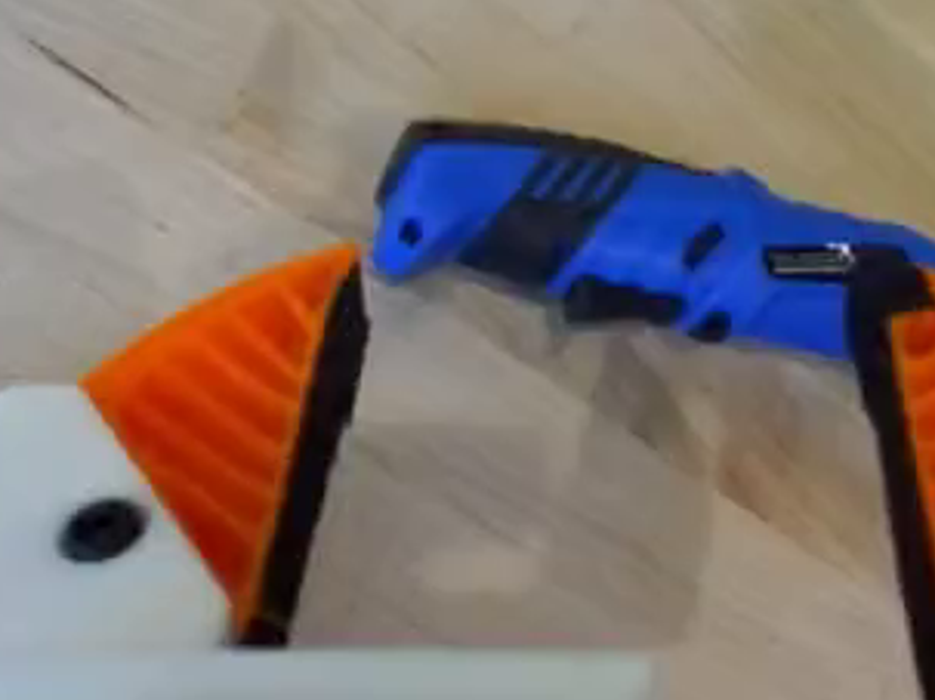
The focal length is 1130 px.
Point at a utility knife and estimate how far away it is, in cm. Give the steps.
Pixel: (646, 251)
Opposite edges: (664, 326), (699, 169)
Apparent span = √((699 − 664)² + (326 − 169)²) = 161 px
Actual span ≈ 4.4 cm
Distance from the camera = focal length × actual span ÷ apparent span = 1130 × 4.4 ÷ 161 = 30.9 cm
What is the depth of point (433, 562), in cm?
30.7
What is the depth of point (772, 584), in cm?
35.1
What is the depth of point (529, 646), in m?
0.314
